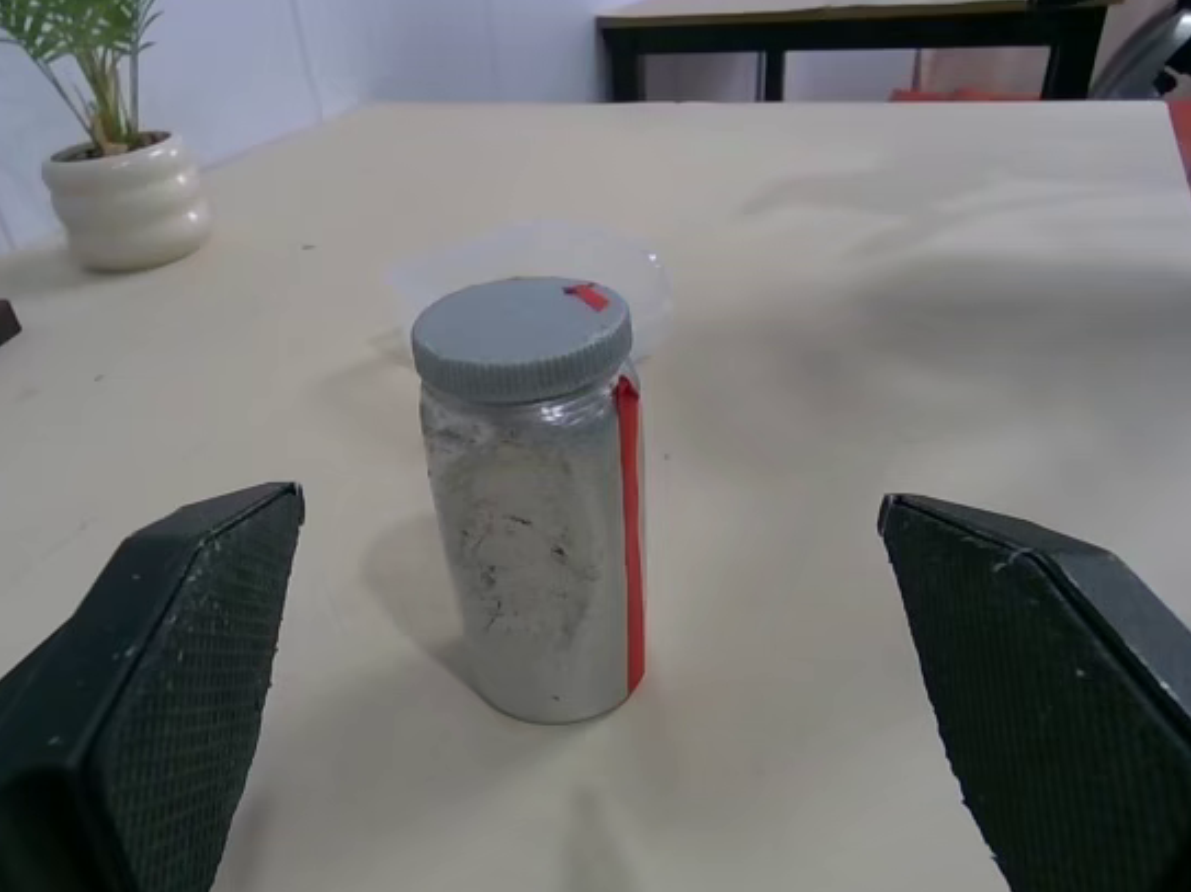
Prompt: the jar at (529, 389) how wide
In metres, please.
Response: Around 0.044m.

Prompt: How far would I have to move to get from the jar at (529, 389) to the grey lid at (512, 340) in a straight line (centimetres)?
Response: Around 1.1cm.

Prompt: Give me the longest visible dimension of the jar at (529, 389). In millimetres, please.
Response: Around 103mm.

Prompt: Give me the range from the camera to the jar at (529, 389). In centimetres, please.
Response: Around 16.5cm.

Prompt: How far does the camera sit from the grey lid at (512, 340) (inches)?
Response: Around 6.7in.

